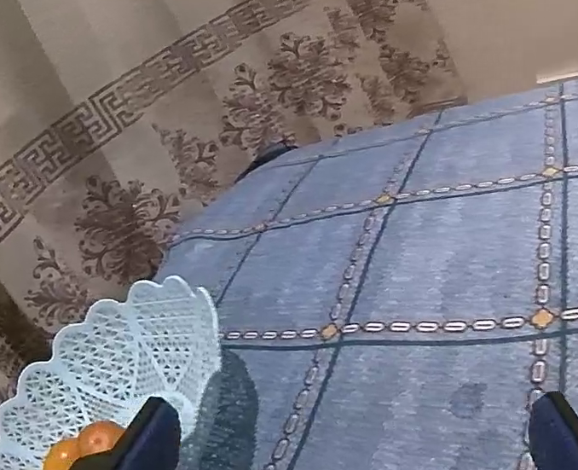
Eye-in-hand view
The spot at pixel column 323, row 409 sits 26.5 cm from the camera.
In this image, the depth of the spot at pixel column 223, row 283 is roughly 42.0 cm.
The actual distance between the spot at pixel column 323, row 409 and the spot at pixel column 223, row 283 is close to 17.8 cm.
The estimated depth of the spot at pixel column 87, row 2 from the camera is 49.4 cm.
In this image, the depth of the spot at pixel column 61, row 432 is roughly 34.8 cm.
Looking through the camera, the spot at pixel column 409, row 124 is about 51.5 cm away.
